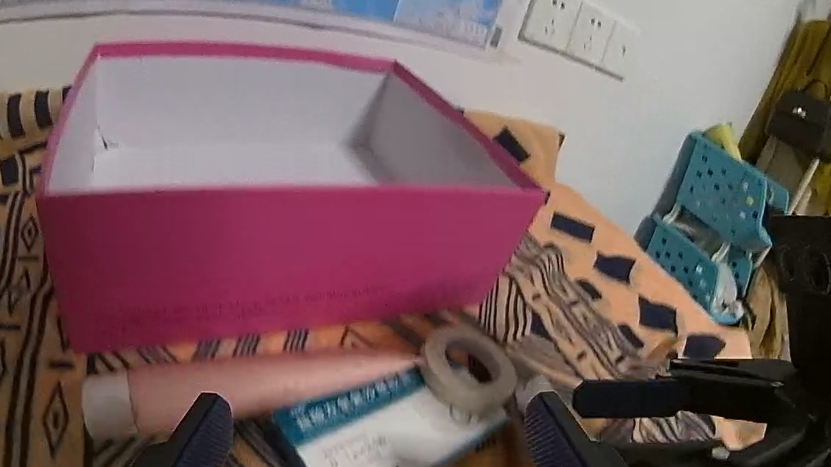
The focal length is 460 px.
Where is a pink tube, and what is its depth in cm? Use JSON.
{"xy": [145, 402], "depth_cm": 17.3}
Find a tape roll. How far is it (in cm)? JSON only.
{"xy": [452, 385], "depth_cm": 23.5}
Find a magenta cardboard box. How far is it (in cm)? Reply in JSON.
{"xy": [223, 189], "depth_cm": 18.3}
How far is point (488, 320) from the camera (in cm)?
33.4
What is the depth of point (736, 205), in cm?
72.0
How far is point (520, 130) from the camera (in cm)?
57.1
